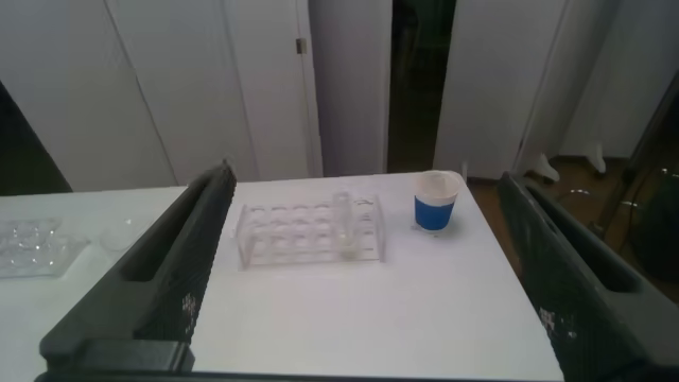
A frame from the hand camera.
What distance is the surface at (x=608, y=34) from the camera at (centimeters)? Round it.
Roughly 153 cm.
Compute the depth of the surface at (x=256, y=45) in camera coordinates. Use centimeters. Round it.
Roughly 115 cm.
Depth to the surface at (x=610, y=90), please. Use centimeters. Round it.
Roughly 167 cm.
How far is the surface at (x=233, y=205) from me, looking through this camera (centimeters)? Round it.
Roughly 71 cm.
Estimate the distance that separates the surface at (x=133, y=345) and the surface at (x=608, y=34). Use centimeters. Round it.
Roughly 207 cm.
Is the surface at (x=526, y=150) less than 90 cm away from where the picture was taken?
No.
